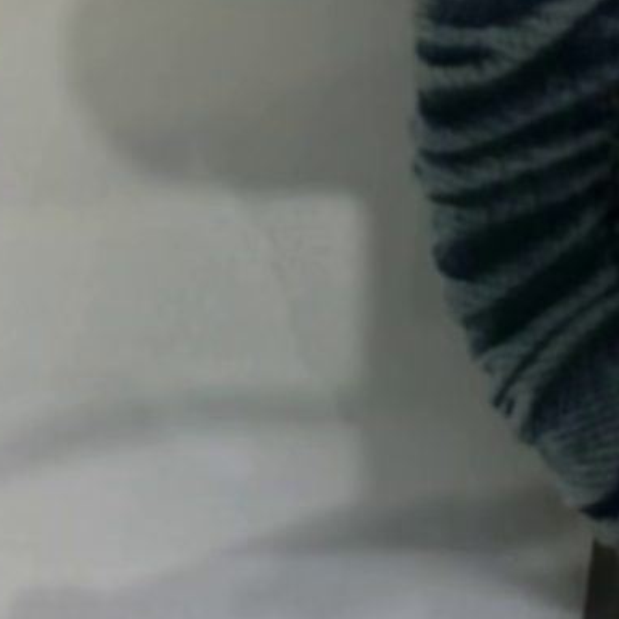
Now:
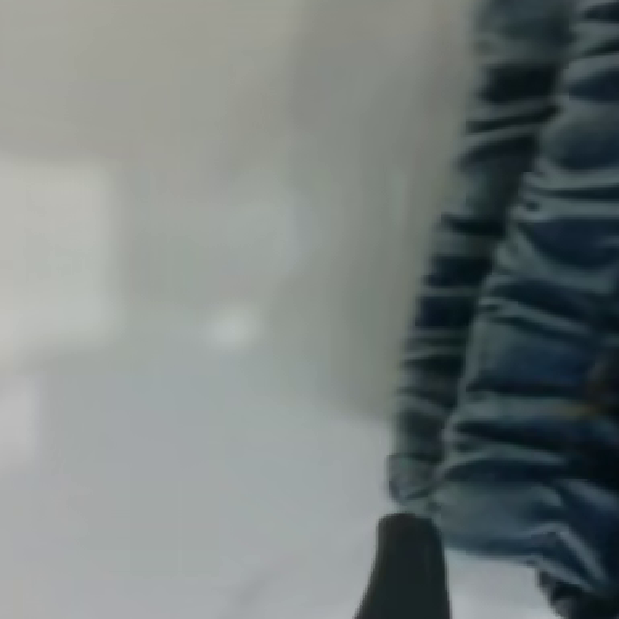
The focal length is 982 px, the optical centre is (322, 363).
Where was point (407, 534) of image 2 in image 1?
on the gripper
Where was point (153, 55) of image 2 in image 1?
out of view
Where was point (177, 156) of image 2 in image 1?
out of view
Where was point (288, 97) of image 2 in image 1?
out of view
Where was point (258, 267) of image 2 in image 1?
out of view
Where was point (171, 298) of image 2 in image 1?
out of view
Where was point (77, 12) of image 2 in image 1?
out of view
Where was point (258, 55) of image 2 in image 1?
out of view
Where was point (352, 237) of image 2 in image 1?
out of view
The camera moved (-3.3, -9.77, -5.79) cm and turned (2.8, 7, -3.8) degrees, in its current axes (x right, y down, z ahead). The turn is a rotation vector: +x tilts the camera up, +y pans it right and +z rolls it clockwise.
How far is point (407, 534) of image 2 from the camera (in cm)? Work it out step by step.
In image 1: it moves with the camera, so can't triangulate
Estimated depth ≈ 11.7 cm
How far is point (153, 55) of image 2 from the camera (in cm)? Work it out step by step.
In image 1: out of view, so can't triangulate
Estimated depth ≈ 25.1 cm
